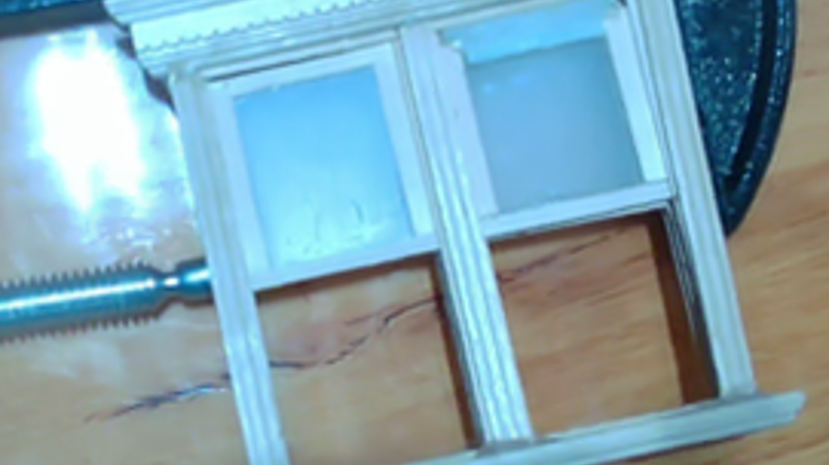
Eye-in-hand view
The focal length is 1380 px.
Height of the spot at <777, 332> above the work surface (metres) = 0.000
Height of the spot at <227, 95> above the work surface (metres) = 0.021
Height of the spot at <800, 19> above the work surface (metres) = 0.000
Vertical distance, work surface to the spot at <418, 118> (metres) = 0.025
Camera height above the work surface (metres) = 0.398
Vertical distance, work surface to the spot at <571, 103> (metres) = 0.022
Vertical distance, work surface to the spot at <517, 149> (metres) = 0.022
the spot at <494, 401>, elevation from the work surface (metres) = 0.031
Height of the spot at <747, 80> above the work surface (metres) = 0.016
